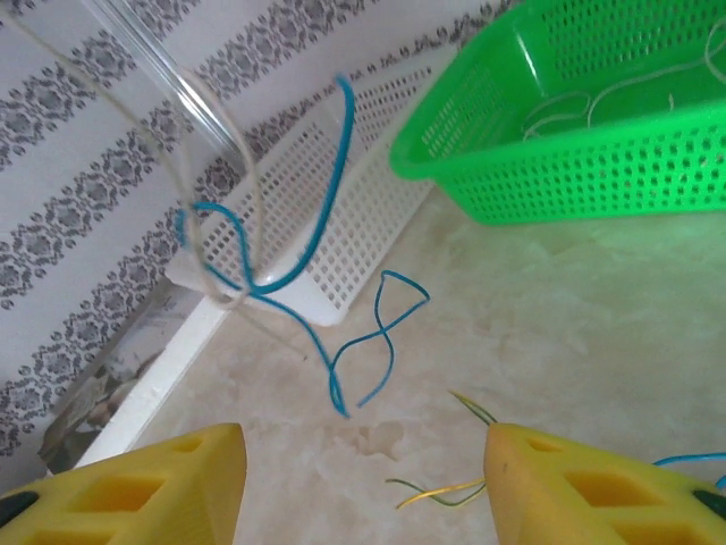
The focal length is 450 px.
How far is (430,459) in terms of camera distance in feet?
0.91

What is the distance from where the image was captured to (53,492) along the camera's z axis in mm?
64

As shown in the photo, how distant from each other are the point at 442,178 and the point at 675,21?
25.0 centimetres

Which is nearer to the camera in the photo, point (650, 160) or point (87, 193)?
point (650, 160)

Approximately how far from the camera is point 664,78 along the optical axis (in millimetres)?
382

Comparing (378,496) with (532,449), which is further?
(378,496)

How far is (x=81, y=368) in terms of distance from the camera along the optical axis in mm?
682

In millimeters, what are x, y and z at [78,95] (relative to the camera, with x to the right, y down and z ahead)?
(-451, -287, 700)

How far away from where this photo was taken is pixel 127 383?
1.738ft

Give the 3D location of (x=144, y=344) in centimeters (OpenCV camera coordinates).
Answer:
(-28.8, 8.8, 58.4)

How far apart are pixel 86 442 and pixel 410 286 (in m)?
0.40

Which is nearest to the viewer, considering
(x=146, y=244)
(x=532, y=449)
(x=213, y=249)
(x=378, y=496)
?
(x=532, y=449)

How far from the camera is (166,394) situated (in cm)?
53.4

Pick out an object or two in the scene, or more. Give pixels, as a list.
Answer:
- blue cable (290, 277)
- thin yellow-green cable (447, 491)
- green basket (567, 125)

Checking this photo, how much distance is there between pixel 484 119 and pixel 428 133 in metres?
0.08

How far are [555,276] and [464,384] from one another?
0.332 ft

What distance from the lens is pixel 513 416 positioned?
264mm

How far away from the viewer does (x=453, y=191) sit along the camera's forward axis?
14.30 inches
